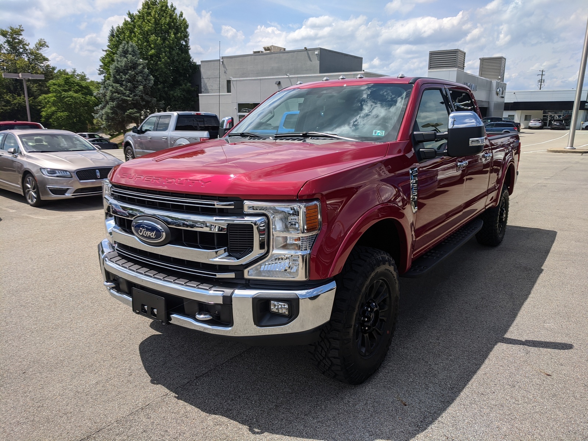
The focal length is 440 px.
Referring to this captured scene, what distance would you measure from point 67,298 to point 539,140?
40547 millimetres

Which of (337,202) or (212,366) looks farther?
(212,366)

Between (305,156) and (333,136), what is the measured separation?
27.9 inches

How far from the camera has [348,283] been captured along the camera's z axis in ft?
8.40

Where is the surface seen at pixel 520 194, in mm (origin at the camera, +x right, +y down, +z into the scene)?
(5353, -604, 10344)

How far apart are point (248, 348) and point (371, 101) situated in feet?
7.33

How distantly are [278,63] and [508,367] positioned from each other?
4189 cm

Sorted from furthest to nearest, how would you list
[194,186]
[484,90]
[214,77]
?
1. [484,90]
2. [214,77]
3. [194,186]

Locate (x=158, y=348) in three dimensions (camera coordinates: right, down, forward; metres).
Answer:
(-1.04, 0.98, 3.35)

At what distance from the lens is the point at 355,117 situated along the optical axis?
358cm

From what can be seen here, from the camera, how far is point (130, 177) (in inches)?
113

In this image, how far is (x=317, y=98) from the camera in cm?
394

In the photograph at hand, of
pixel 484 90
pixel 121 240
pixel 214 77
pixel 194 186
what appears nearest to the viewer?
pixel 194 186

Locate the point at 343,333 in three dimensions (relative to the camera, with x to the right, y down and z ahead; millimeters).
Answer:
(284, 652, 2529)

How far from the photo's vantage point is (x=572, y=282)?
189 inches

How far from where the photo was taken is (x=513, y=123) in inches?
1550

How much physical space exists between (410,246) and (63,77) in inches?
2267

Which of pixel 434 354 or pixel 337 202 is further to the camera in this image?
pixel 434 354

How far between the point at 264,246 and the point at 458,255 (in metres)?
4.20

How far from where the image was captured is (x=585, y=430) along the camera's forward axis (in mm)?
2445

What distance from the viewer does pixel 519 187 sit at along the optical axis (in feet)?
37.0

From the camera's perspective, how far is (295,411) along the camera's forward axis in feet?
8.61

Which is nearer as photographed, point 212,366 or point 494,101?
point 212,366
